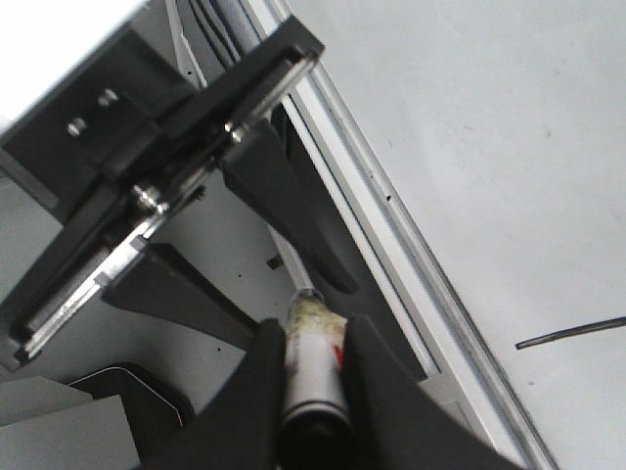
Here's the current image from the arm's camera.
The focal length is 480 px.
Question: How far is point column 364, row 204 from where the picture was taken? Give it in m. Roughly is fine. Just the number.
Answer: 0.36

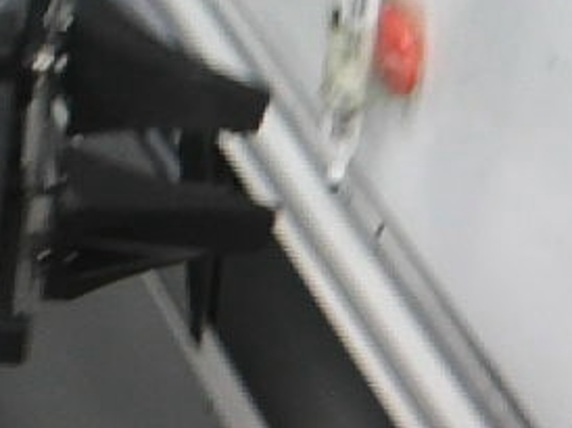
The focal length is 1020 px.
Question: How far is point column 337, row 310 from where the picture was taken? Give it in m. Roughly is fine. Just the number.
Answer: 0.49

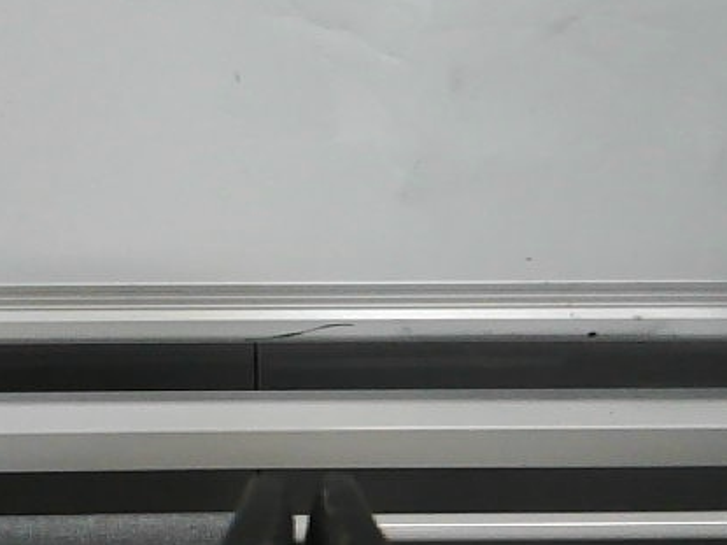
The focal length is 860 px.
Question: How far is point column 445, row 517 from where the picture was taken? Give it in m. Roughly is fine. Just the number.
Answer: 0.33

